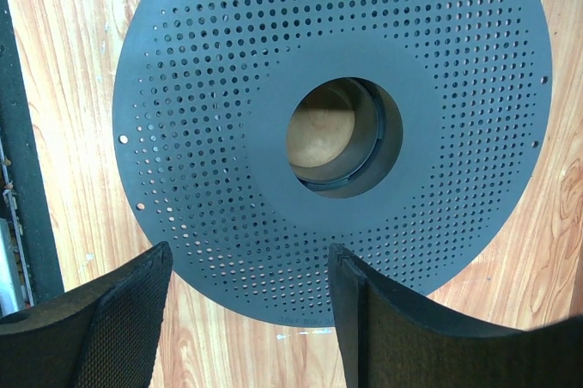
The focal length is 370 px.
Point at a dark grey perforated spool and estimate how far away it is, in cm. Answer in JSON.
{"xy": [224, 60], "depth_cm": 14.7}
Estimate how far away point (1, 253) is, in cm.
23.0
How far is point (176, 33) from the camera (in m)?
0.142
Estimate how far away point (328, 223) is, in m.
0.177
